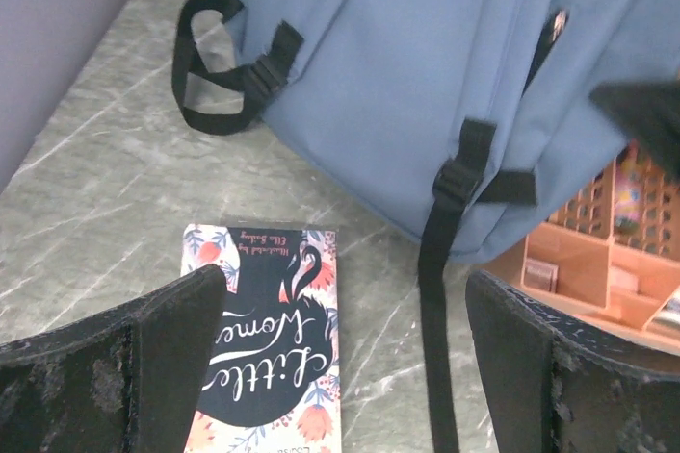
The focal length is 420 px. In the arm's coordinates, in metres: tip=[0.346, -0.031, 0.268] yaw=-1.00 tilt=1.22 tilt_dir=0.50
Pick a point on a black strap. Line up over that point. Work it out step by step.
Black strap: pixel (435, 309)
Spot straight below the gripper: (302, 325)
Offset right in the picture: about 0.134 m
Offset up in the picture: about 0.023 m
Picture right, in the arm's axes = (cos(yaw), sin(yaw)) = (cos(-1.00), sin(-1.00)) = (0.540, -0.841)
Picture up, in the arm's axes = (-sin(yaw), cos(yaw)) = (0.841, 0.540)
Move = offset right * picture right + offset up * picture up = 0.134 * (0.540, -0.841) + 0.023 * (0.841, 0.540) = (0.092, -0.100) m
Target = tip + move = (0.346, -0.031) + (0.092, -0.100) = (0.438, -0.131) m
Distance to move = sqrt(0.092^2 + (-0.100)^2) = 0.136 m
Already lined up (within 0.02 m)? 0.136 >= 0.02, so no
